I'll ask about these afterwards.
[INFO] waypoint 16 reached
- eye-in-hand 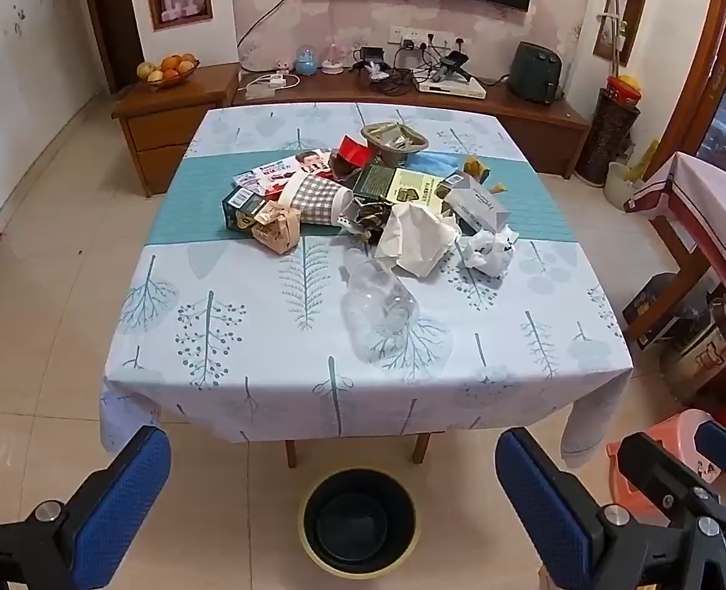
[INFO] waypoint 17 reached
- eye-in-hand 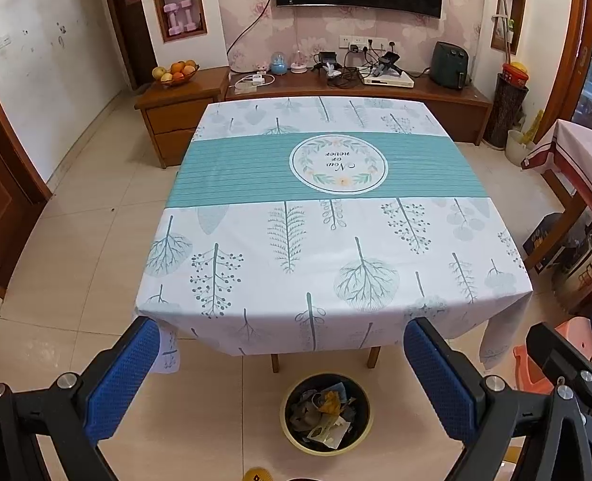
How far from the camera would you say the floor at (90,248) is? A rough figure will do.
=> Close to 128 cm.
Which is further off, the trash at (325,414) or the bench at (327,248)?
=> I think the trash.
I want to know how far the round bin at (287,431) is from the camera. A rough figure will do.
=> Close to 61 cm.
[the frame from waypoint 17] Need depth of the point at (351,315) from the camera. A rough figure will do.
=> Estimated at 38 cm.
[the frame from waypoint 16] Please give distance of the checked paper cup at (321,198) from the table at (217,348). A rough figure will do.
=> The distance is about 23 cm.
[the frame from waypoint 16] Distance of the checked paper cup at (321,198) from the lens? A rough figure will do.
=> Somewhere near 49 cm.
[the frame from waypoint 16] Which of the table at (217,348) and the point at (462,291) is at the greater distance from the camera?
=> I'd go with the point at (462,291).
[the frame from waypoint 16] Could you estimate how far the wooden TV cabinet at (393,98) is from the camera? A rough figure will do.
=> Around 150 cm.
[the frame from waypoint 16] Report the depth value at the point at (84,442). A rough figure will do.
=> Roughly 87 cm.
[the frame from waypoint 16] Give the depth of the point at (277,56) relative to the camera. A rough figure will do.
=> The point at (277,56) sits about 159 cm away.
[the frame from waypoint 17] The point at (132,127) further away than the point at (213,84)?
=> yes
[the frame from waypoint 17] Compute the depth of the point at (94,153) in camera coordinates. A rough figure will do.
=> I'd say 188 cm.
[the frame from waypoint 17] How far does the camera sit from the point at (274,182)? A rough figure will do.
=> 54 cm, roughly.
